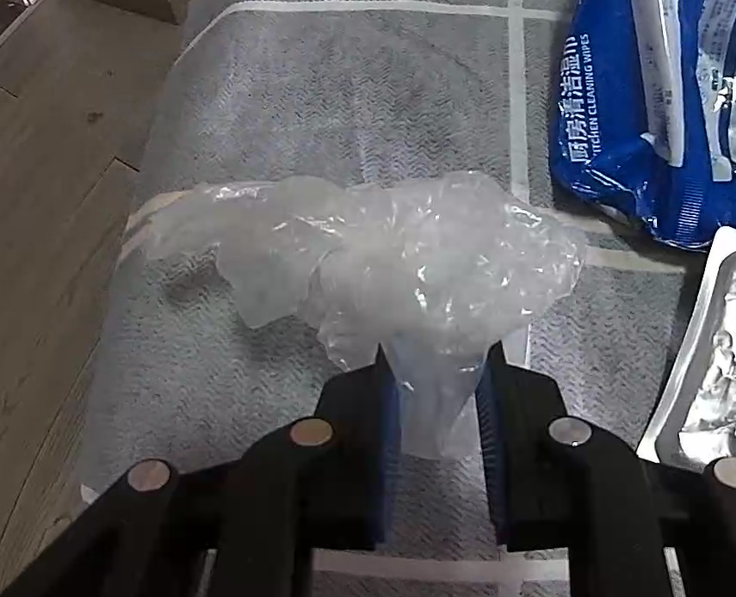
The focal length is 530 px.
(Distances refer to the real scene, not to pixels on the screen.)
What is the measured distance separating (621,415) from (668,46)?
5.53 inches

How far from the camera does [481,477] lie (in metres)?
0.16

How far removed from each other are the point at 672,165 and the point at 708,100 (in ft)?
0.13

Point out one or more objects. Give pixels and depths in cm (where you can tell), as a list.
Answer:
- blue wipes pack (654, 72): 16.7 cm
- crumpled clear plastic bag (412, 245)
- grey mat (361, 46): 22.7 cm

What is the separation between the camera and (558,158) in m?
0.19

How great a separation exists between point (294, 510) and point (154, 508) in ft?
0.07

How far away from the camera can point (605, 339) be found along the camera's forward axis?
0.17 metres

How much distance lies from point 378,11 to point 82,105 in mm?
477

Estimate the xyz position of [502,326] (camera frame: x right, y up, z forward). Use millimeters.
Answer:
(30, -7, 116)

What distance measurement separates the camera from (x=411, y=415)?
0.13 meters

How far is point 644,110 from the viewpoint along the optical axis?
0.564 feet

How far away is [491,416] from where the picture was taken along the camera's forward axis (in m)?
0.09

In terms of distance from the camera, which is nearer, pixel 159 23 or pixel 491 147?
pixel 491 147

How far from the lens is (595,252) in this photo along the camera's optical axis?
7.21 inches

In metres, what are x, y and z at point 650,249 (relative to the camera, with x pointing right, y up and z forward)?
(0.106, 0.016, 0.180)

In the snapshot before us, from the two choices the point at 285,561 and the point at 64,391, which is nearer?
the point at 285,561

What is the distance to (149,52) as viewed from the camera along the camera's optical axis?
55.8 cm

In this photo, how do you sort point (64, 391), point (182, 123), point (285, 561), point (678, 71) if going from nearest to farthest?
point (285, 561) < point (678, 71) < point (182, 123) < point (64, 391)
